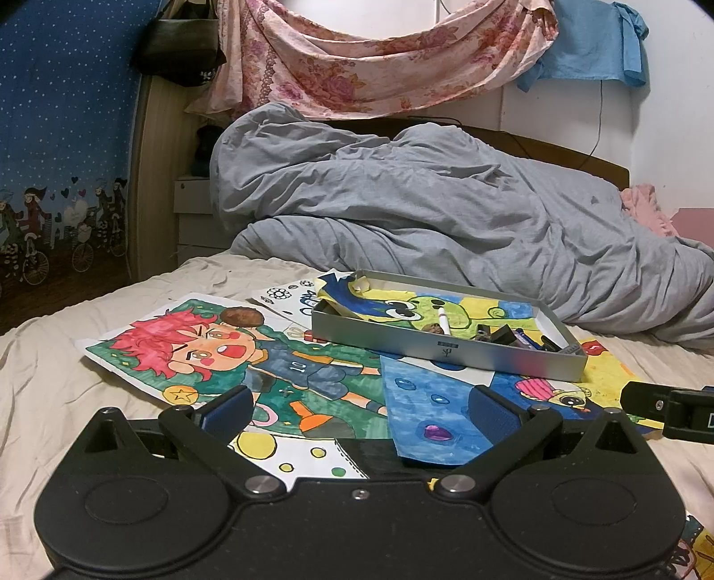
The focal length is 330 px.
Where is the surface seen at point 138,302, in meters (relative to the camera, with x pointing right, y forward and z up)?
(-0.341, 0.428, 0.009)

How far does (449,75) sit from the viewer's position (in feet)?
3.508

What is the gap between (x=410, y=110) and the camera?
1.143 metres

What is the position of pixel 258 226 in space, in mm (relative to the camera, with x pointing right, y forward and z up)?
(-254, 776, 200)

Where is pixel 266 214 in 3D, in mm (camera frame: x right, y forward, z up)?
(-243, 802, 239)

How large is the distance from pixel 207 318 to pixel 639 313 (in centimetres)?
73.0

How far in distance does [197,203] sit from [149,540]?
1289mm

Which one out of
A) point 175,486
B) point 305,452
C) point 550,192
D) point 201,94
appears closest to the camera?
point 175,486

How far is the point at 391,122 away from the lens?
1198 millimetres

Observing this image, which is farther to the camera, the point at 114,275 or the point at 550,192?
the point at 114,275

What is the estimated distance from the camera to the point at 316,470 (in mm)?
206

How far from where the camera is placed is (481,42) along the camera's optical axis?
100.3cm

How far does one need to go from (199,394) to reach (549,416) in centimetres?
26.9

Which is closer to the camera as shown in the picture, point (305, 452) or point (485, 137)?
point (305, 452)

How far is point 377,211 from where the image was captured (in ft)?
2.256

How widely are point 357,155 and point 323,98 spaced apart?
0.543m

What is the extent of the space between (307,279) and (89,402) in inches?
18.60

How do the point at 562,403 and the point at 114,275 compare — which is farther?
the point at 114,275

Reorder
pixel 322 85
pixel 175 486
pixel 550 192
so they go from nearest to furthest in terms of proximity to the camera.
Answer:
pixel 175 486
pixel 550 192
pixel 322 85

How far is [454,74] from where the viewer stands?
1.067m

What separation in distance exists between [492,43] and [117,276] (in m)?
1.728

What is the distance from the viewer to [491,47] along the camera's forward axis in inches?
39.70

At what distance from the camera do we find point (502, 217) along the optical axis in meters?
0.647
